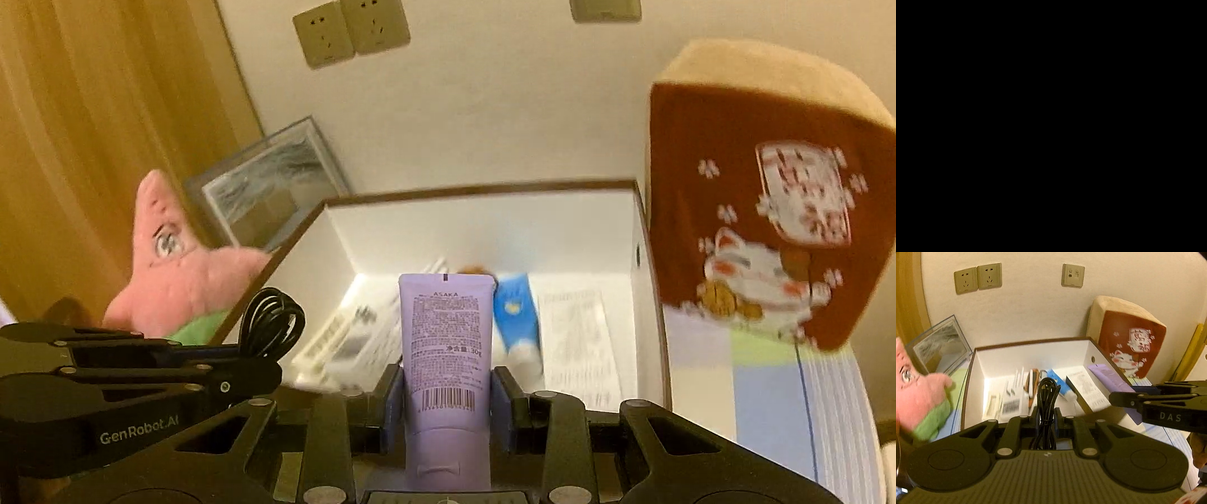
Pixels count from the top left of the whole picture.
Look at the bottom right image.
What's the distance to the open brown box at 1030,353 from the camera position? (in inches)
16.2in.
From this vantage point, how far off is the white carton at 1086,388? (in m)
0.376m.
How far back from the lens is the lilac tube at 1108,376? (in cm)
18.7cm.
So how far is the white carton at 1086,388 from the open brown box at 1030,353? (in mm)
184mm.
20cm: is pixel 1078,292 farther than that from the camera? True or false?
True.
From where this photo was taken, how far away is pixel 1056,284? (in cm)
45.0cm.
